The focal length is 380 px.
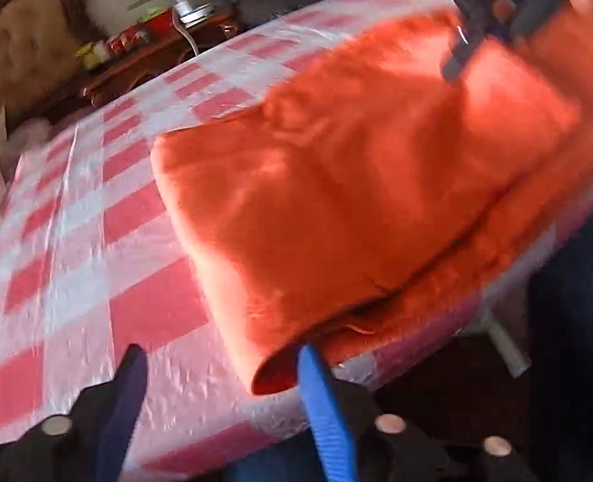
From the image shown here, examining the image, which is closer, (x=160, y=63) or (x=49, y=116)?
(x=160, y=63)

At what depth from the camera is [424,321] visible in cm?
14.2

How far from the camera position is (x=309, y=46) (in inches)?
16.49

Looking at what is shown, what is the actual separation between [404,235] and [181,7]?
1.343 meters

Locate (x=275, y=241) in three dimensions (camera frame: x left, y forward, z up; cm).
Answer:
(0.9, 16.8, 0.0)

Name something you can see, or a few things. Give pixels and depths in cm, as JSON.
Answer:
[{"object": "pants", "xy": [349, 200], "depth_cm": 18.3}]

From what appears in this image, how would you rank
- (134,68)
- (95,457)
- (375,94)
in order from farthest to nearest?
(134,68) → (375,94) → (95,457)

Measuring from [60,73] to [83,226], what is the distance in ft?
4.453

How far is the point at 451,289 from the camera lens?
0.145 meters

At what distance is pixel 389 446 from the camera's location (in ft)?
0.227

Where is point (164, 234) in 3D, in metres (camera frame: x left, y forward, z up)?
(0.085, 0.234, 0.005)

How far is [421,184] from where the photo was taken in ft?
0.563

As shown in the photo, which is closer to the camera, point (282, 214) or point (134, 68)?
point (282, 214)

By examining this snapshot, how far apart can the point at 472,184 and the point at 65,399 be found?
0.233 m

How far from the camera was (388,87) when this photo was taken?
0.818 feet

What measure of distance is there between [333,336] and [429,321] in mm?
40

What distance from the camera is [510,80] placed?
7.42 inches

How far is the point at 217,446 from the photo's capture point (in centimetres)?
13.8
